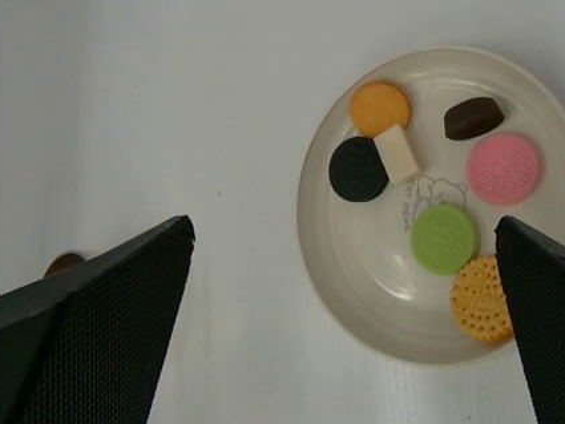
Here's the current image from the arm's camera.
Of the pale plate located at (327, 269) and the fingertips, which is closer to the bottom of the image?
the pale plate located at (327, 269)

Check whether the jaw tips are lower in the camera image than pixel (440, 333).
no

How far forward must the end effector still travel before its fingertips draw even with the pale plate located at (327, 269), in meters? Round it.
0.09

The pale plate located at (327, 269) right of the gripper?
no

